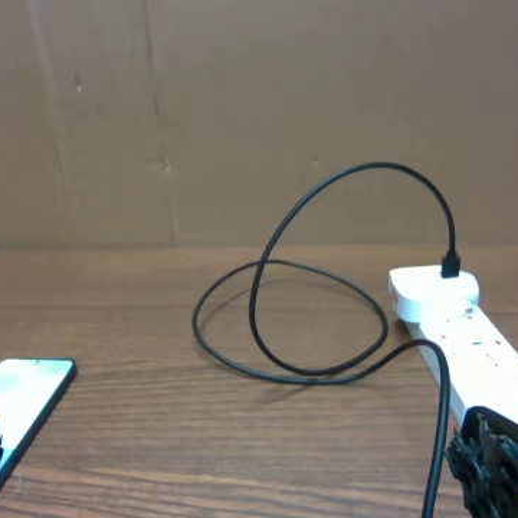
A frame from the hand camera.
For alignment with the phone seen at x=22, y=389, is a rightward move of the end effector required? True or false? Answer: False.
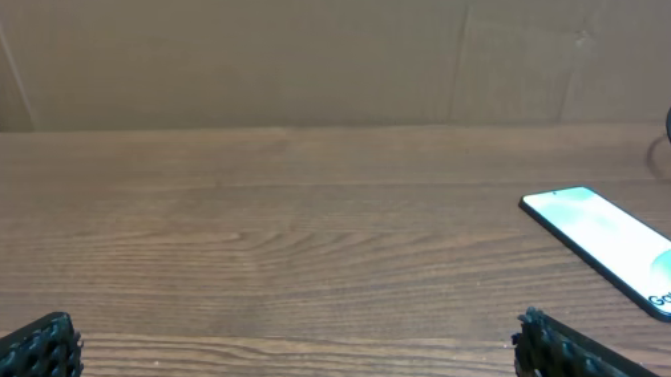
For alignment with the phone, is a rightward move of the end effector required? True or false? Answer: True.
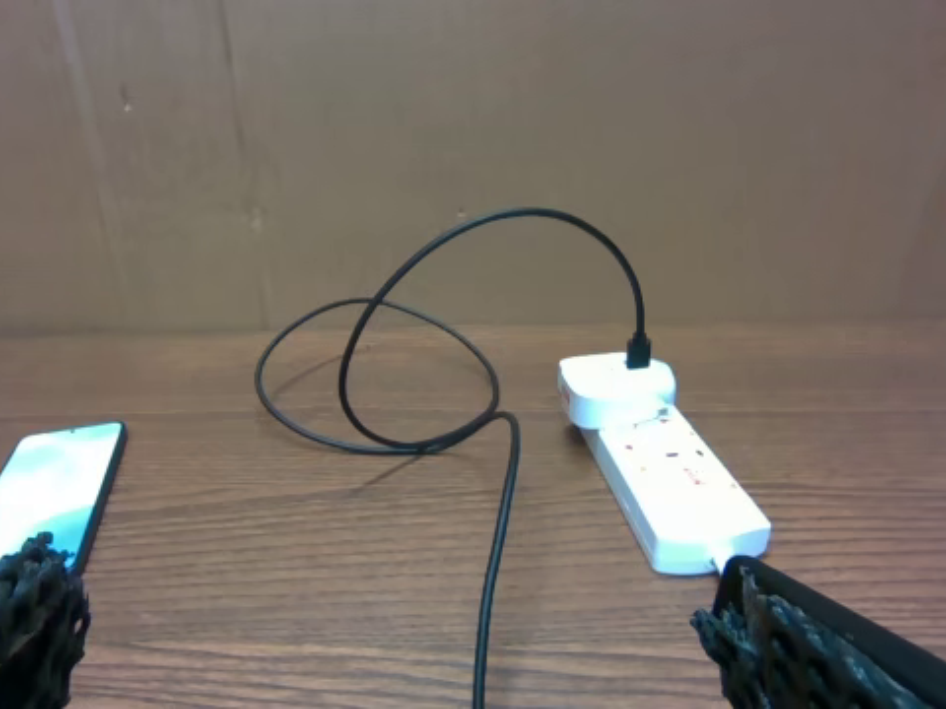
For alignment with the phone, is a rightward move of the end effector required? True or false? Answer: False.
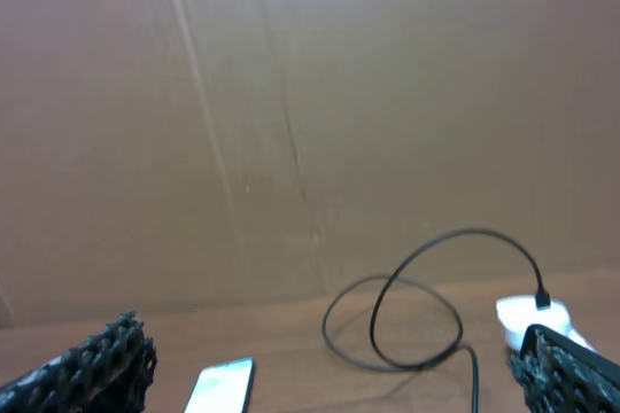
For alignment with the phone, is a rightward move of the end effector required? True or false? Answer: False.
